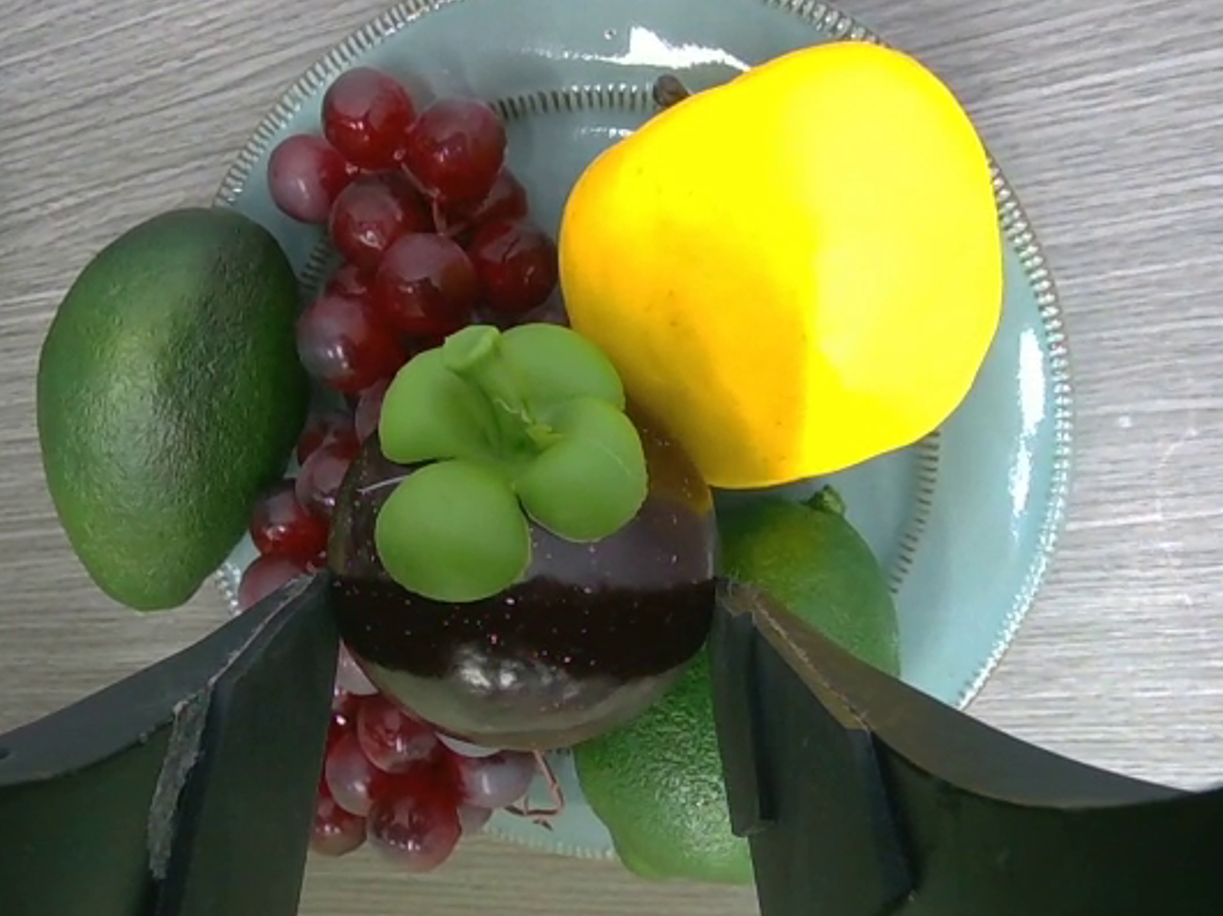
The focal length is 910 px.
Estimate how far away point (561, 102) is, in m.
0.206
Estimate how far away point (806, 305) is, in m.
0.139
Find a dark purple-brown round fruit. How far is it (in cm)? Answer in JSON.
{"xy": [554, 661], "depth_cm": 13.1}
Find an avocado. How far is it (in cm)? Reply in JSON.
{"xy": [169, 395], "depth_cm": 18.6}
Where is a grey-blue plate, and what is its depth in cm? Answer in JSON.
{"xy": [564, 40], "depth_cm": 19.9}
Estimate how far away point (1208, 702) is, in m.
0.212
